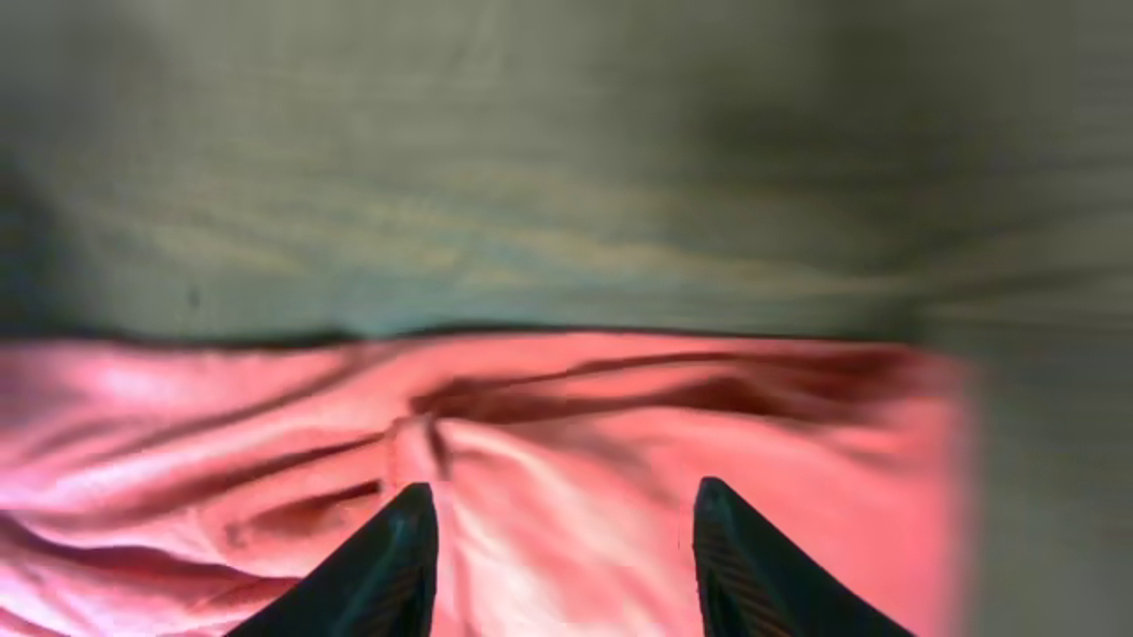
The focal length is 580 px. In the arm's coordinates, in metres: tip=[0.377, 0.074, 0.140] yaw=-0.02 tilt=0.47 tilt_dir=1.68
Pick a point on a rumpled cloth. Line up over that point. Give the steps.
Rumpled cloth: pixel (533, 425)
Spot straight below the gripper: (586, 413)
Error right in the picture ≈ -0.022 m
Error up in the picture ≈ -0.004 m
Picture right, in the arm's axes = (cos(yaw), sin(yaw)) = (cos(-0.02), sin(-0.02)) = (1.000, -0.020)
Picture up, in the arm's axes = (-sin(yaw), cos(yaw)) = (0.020, 1.000)
Move = error right · picture right + error up · picture up = -0.022 · (1.000, -0.020) + (-0.004) · (0.020, 1.000) = (-0.022, -0.004) m
Goal = tip + move = (0.377, 0.074) + (-0.022, -0.004) = (0.355, 0.070) m
Length of the move = √((-0.022)² + (-0.004)²) = 0.022 m
Lined up to begin with (within 0.02 m)? 0.022 ≥ 0.02, so no
